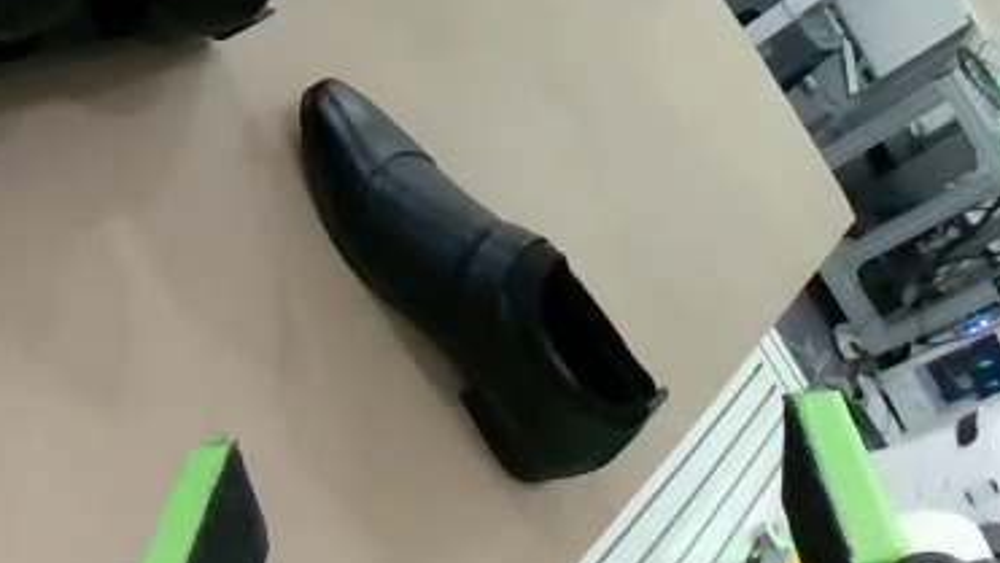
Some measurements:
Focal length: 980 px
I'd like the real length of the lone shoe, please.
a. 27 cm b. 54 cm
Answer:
a
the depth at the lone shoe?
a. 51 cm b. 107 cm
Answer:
a
